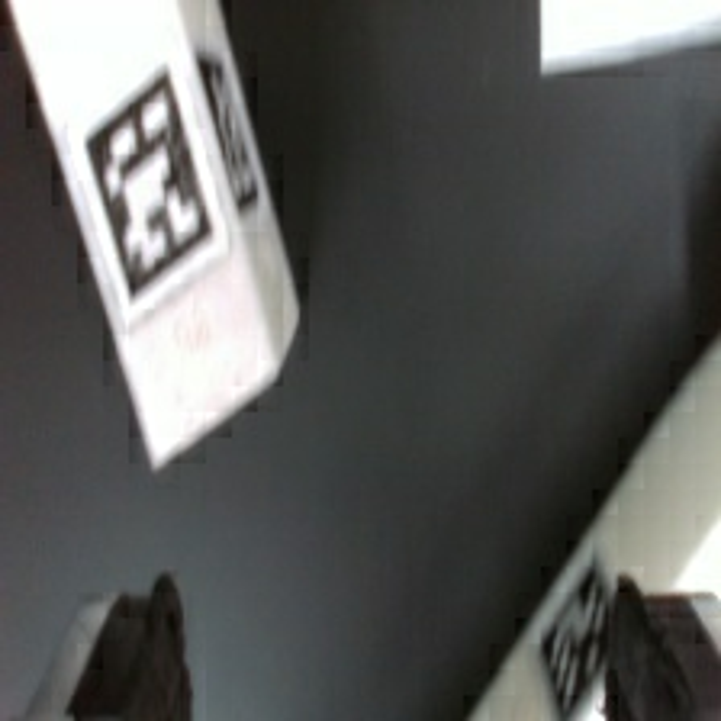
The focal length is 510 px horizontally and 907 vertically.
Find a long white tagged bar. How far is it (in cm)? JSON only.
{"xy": [143, 104], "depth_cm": 10.1}
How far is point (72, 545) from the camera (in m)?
0.147
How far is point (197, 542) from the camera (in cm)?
14.6
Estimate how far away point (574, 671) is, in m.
0.126
